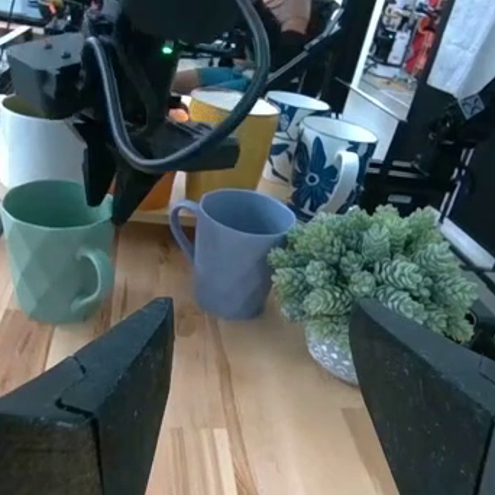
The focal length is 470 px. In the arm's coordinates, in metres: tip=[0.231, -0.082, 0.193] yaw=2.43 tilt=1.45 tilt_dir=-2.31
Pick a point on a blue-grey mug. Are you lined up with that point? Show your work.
Blue-grey mug: at (238, 249)
Spot straight below the gripper: below the picture
Gap right in the picture ≈ 0.021 m
Gap up in the picture ≈ 0.259 m
Picture right, in the arm's axes = (cos(yaw), sin(yaw)) = (cos(2.43), sin(2.43)) = (-0.757, 0.653)
Picture up, in the arm's axes = (-sin(yaw), cos(yaw)) = (-0.653, -0.757)
Move = gap right × picture right + gap up × picture up = 0.021 × (-0.757, 0.653) + 0.259 × (-0.653, -0.757) = (-0.185, -0.182) m
Target = tip + move = (0.231, -0.082) + (-0.185, -0.182) = (0.046, -0.264) m
Distance to move = √((-0.185)² + (-0.182)²) = 0.260 m
Lined up (within 0.02 m)? 0.260 ≥ 0.02, so no
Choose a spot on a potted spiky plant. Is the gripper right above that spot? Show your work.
Potted spiky plant: at (375, 269)
Spot straight below the gripper: below the picture
Gap right in the picture ≈ 0.115 m
Gap up in the picture ≈ 0.199 m
Picture right, in the arm's axes = (cos(yaw), sin(yaw)) = (cos(2.43), sin(2.43)) = (-0.757, 0.653)
Picture up, in the arm's axes = (-sin(yaw), cos(yaw)) = (-0.653, -0.757)
Move = gap right × picture right + gap up × picture up = 0.115 × (-0.757, 0.653) + 0.199 × (-0.653, -0.757) = (-0.217, -0.076) m
Target = tip + move = (0.231, -0.082) + (-0.217, -0.076) = (0.014, -0.158) m
Distance to move = √((-0.217)² + (-0.076)²) = 0.230 m
Lined up (within 0.02 m)? 0.230 ≥ 0.02, so no
